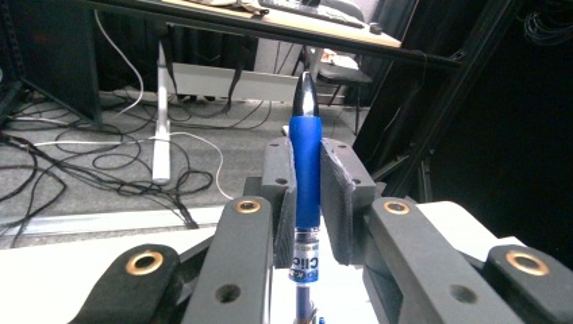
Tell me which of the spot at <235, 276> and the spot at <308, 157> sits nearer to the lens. The spot at <235, 276>.
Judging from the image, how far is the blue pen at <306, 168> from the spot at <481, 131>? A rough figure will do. 117 centimetres.
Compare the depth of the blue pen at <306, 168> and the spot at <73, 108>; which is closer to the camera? The blue pen at <306, 168>.
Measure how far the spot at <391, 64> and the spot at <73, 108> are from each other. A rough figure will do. 137 centimetres.
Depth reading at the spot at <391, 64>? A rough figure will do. 111 centimetres.
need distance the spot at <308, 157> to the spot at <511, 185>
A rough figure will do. 114 centimetres.
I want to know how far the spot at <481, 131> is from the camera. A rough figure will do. 105 centimetres.
